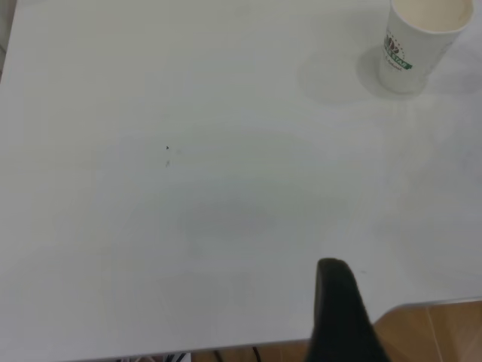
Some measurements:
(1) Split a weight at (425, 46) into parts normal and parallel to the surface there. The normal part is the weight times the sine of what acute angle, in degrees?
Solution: 9
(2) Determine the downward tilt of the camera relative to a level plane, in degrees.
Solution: 64
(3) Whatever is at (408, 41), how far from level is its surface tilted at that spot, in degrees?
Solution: 83
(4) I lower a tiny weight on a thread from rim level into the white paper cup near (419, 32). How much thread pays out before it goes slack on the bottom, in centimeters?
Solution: 11
